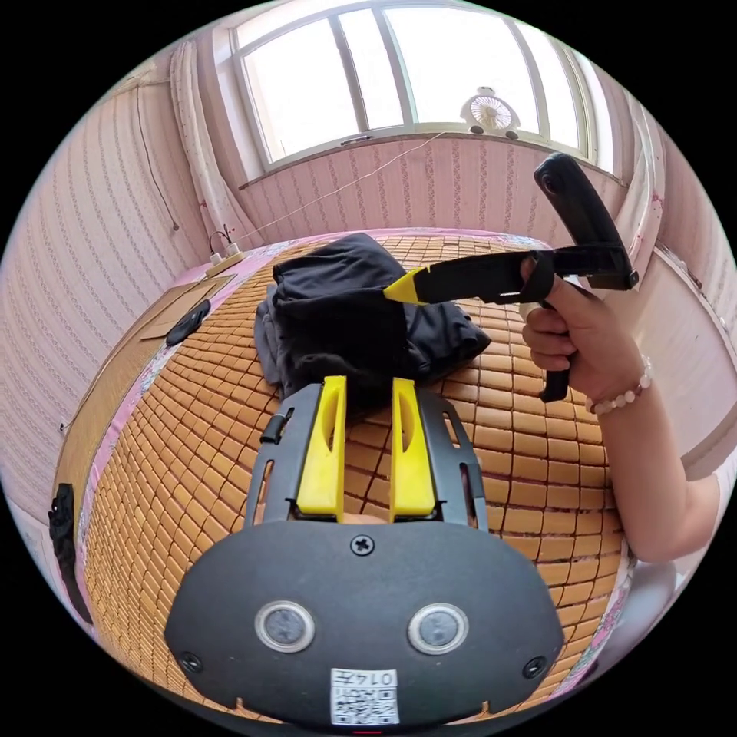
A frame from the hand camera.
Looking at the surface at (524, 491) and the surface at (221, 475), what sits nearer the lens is the surface at (524, 491).
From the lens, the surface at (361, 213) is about 0.961 m away.
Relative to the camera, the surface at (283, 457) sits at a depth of 0.073 m.
